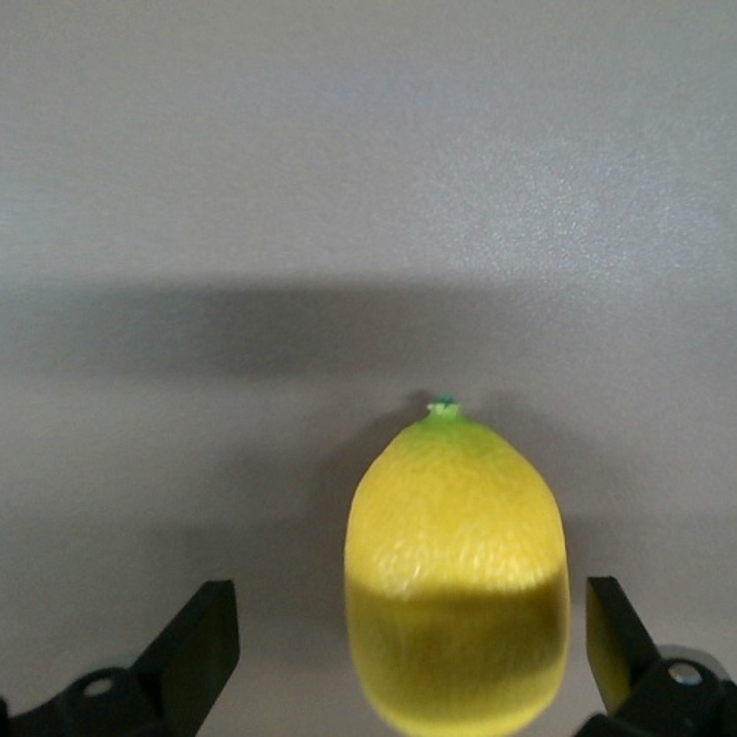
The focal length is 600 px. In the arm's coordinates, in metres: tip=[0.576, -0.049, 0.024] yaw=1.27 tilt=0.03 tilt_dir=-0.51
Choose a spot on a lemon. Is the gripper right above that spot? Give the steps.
Lemon: at (456, 559)
Spot straight below the gripper: (413, 587)
Error right in the image ≈ 0.012 m
Error up in the image ≈ 0.023 m
Image right, in the arm's axes = (cos(yaw), sin(yaw)) = (cos(1.27), sin(1.27)) = (0.296, 0.955)
Image up, in the arm's axes = (-sin(yaw), cos(yaw)) = (-0.955, 0.296)
Move = error right · image right + error up · image up = 0.012 · (0.296, 0.955) + 0.023 · (-0.955, 0.296) = (-0.018, 0.018) m
Target = tip + move = (0.576, -0.049) + (-0.018, 0.018) = (0.558, -0.031) m
Distance to move = √((-0.018)² + 0.018²) = 0.025 m
Lined up (within 0.02 m)? 0.025 ≥ 0.02, so no
